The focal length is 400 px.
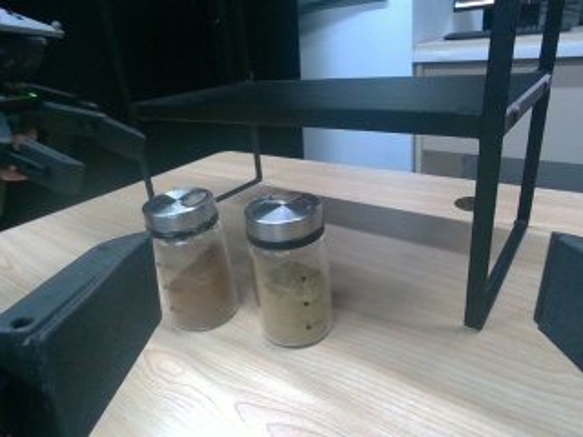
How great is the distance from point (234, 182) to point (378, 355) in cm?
57.6

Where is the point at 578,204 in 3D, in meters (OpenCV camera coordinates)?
(0.438, -0.021, 0.580)

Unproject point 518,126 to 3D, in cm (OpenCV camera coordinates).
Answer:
(87.6, -35.6, 148.1)

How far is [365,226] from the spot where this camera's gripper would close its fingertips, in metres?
0.503

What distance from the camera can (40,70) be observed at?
4.044 feet

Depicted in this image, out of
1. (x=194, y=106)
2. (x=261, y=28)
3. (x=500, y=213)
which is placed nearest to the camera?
(x=194, y=106)

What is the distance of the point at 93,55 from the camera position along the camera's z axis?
1.337m

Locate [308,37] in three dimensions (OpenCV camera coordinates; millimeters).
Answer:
(83, -855, 1862)

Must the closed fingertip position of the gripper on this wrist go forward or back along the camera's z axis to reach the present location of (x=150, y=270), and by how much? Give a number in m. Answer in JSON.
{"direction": "back", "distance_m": 0.019}

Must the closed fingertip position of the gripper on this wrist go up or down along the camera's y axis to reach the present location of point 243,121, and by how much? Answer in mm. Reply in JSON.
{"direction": "up", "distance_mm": 124}

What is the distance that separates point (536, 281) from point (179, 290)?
388 mm

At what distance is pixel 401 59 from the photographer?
1.632 metres

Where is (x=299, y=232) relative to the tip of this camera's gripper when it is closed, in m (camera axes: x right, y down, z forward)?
(-0.007, 0.003, 0.233)

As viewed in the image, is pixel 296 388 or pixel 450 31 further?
pixel 450 31

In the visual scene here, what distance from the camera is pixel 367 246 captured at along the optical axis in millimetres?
546

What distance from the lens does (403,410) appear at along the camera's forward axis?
305mm

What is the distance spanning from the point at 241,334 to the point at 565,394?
0.291m

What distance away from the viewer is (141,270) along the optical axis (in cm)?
8.9

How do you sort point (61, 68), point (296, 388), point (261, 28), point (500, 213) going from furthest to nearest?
point (261, 28) → point (61, 68) → point (500, 213) → point (296, 388)

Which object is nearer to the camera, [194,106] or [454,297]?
[454,297]

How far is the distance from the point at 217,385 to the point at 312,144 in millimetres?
1828

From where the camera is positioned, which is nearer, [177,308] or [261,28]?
[177,308]

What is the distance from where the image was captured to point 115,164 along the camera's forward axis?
1.373m

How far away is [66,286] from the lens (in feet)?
0.230

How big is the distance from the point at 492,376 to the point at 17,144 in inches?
17.99

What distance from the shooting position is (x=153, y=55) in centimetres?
151.3

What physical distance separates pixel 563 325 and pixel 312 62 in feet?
6.475
